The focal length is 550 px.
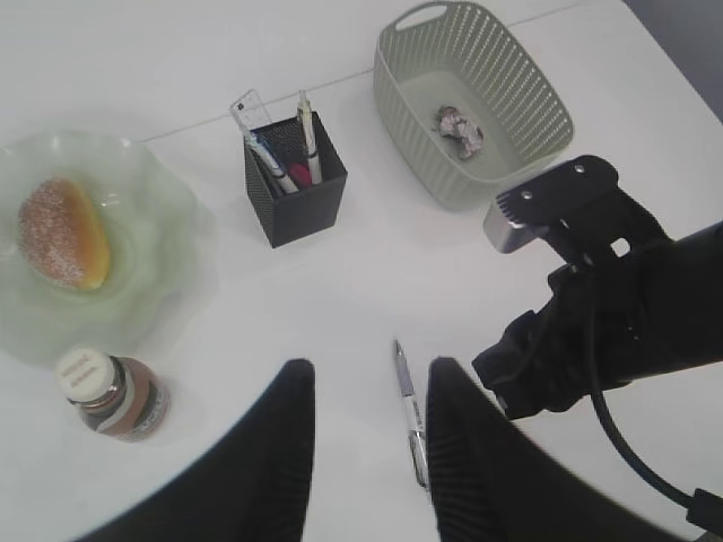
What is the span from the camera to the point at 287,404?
0.314 feet

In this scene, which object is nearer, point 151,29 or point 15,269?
point 15,269

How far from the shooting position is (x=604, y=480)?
535mm

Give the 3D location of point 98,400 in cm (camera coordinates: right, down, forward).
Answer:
(-16.8, 9.4, 35.7)

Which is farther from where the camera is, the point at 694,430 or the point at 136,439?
the point at 694,430

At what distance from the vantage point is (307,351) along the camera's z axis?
53.5cm

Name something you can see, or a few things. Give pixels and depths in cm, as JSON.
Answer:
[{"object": "pen", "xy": [409, 424], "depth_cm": 52.1}, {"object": "ruler", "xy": [251, 125], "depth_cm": 48.5}]

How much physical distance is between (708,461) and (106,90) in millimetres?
737

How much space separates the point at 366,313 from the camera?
1.837 ft

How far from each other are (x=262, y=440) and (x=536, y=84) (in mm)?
598

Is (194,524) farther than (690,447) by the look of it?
No

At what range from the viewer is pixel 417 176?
0.63m

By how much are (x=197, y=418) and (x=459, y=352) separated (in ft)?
0.84

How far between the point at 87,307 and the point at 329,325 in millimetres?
224

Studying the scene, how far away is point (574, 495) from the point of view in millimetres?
71

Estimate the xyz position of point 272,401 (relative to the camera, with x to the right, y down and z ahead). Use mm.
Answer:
(-16, 26, 97)

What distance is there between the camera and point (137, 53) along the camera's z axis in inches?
24.98

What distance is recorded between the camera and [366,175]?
0.62m
